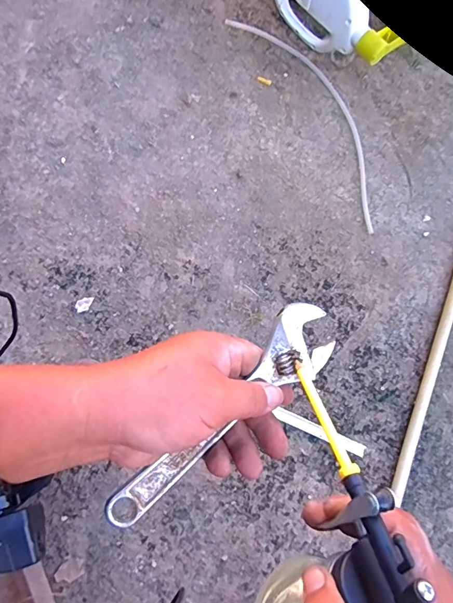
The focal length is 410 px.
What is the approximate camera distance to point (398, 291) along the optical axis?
77.2cm

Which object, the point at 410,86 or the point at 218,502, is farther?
the point at 410,86

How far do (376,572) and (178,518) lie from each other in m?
0.531

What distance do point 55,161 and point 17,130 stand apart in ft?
0.315

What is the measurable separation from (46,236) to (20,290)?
110 mm

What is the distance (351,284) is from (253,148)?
325 mm

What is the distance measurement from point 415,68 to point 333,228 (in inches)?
15.98

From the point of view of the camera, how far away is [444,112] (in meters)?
0.855

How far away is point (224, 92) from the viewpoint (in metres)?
0.829

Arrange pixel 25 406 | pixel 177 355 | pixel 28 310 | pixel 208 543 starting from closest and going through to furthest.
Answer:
pixel 25 406 → pixel 177 355 → pixel 208 543 → pixel 28 310

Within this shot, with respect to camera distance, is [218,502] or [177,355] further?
[218,502]

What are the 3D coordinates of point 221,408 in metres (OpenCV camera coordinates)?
(-0.003, 0.063, 0.243)

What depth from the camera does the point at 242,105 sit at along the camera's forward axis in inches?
32.54

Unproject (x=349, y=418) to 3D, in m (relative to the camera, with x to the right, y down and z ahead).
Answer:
(0.215, 0.203, 0.722)

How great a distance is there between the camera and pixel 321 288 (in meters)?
0.767

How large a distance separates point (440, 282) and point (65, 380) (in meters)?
0.744

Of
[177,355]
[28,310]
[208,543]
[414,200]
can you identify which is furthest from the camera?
[414,200]

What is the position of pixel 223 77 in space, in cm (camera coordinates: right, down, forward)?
(-0.6, -45.2, 83.6)

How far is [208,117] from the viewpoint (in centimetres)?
81.7

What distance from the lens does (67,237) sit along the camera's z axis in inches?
30.02

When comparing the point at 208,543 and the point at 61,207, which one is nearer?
the point at 208,543

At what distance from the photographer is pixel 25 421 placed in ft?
0.712

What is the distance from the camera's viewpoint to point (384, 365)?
0.745 metres
